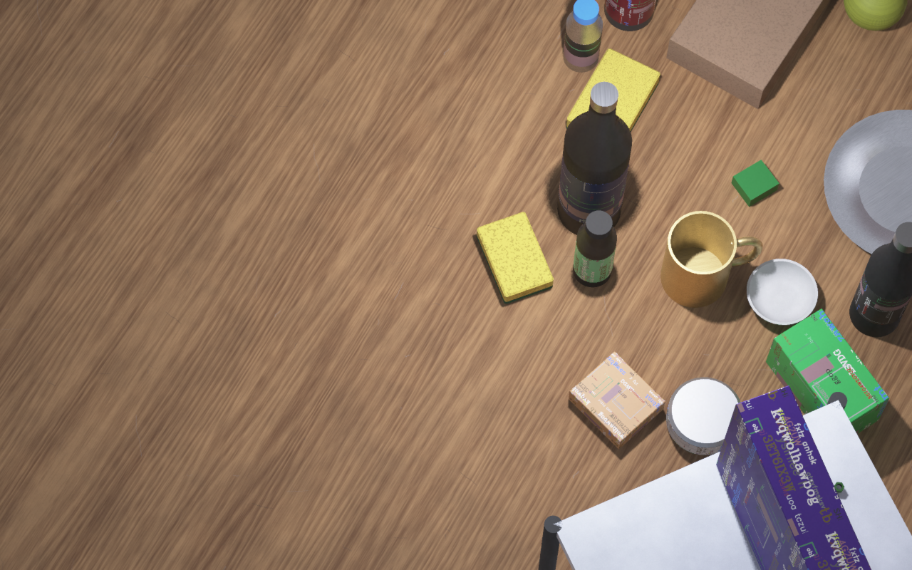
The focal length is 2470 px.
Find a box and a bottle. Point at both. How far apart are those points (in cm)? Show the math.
Box: pixel (826, 370), depth ≈ 277.7 cm
Bottle: pixel (594, 161), depth ≈ 274.0 cm
Gap across the image ≈ 35.1 cm
Depth gap = 277.7 − 274.0 = 3.7 cm
Total distance = √(gap across the image² + depth gap²) = √(35.1² + 3.7²) = 35.3 cm
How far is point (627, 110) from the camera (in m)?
2.954
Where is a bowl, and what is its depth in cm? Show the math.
Location: (781, 291)
Edges: (747, 291), (817, 291)
Span in pixels = 817 − 747 = 70 px
Real span ≈ 8.2 cm
Depth = focal length × real span ÷ span in pixels = 2470 × 8.2 ÷ 70 = 289.3 cm
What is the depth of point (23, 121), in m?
2.976
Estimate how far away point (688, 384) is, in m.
2.815
